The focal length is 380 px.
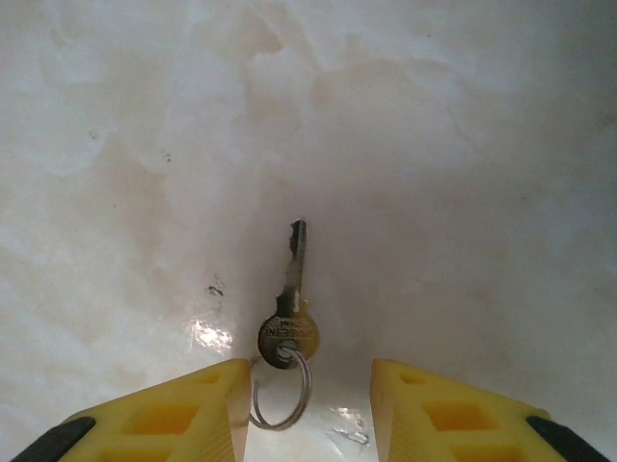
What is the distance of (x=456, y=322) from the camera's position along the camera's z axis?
0.319 ft

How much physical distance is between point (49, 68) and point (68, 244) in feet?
0.164

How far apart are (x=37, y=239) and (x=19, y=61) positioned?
0.051 m

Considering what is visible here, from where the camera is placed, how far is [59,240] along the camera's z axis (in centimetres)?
11.1

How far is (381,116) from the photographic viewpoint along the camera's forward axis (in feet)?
0.309

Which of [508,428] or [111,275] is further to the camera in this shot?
[111,275]

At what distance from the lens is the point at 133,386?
4.45 inches

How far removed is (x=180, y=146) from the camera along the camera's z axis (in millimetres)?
102

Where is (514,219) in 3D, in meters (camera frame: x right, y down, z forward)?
(0.050, -0.004, 0.092)

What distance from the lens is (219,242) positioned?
104 mm

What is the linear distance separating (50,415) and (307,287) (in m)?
0.093

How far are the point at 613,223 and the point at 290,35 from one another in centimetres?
9.1

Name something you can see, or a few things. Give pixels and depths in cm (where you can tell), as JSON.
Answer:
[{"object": "key", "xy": [294, 289], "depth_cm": 10.2}, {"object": "thin wire ring", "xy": [284, 394]}]

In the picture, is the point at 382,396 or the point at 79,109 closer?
the point at 382,396

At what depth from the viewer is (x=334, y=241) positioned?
99 millimetres

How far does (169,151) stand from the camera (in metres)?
0.103

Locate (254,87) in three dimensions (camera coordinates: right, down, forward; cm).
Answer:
(-1.4, -3.8, 9.8)
